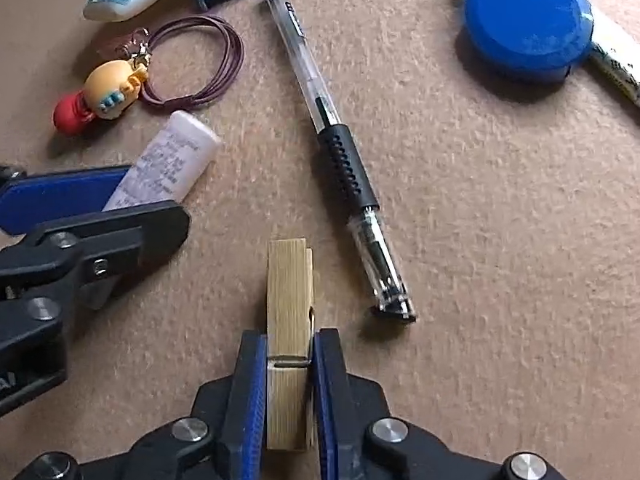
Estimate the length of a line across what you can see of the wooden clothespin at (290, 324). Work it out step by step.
True span ≈ 5.9 cm
Endpoints: (289, 452), (291, 238)
Apparent span = √((291 - 289)² + (452 - 238)²) = 214 px
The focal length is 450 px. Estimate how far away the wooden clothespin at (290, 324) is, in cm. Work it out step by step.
Depth = focal length · true span / apparent span = 450 · 5.9 / 214 = 12.4 cm
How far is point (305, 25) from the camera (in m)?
0.17
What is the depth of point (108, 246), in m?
0.11
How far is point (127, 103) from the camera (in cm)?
16.8
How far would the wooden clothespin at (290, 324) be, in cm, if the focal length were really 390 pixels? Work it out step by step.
Depth = focal length · true span / apparent span = 390 · 5.9 / 214 = 10.8 cm
